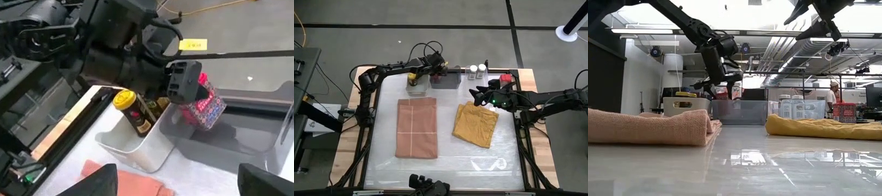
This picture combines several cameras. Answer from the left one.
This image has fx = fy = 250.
Compared with the jaws, the yellow-lidded dark jar at (134,112) is off to the left.
Compared with the jaws, the bin at (232,140) is off to the right.
